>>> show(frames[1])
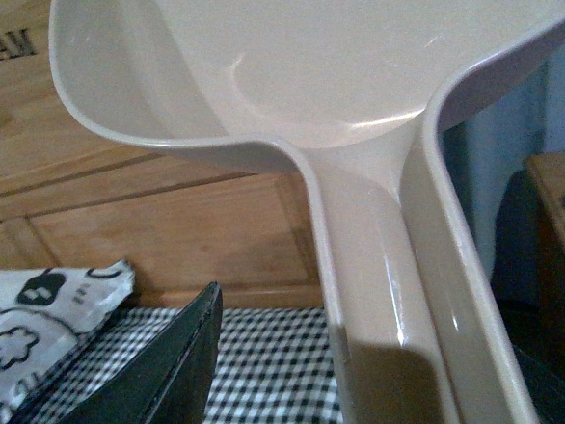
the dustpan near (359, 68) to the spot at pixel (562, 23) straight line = 10cm.
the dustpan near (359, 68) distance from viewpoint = 17cm.
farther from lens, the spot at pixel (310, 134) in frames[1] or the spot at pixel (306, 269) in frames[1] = The spot at pixel (306, 269) in frames[1].
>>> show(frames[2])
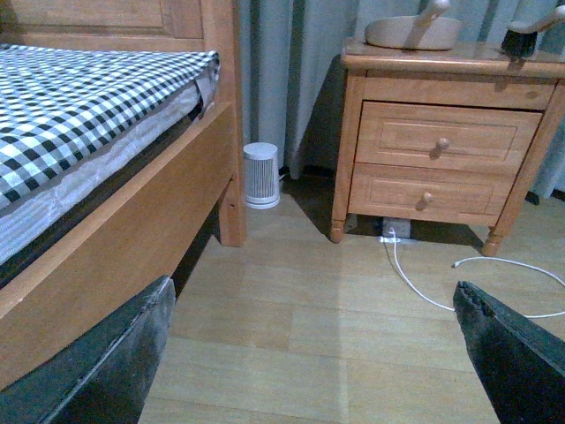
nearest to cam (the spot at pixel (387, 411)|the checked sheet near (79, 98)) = The checked sheet near (79, 98).
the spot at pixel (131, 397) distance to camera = 8cm.
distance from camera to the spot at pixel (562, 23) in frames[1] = 8cm.
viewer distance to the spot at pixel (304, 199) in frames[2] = 120cm.
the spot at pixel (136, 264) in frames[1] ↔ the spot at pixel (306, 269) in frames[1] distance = 35cm.
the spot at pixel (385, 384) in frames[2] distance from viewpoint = 63cm.
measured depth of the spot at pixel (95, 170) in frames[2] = 34cm.
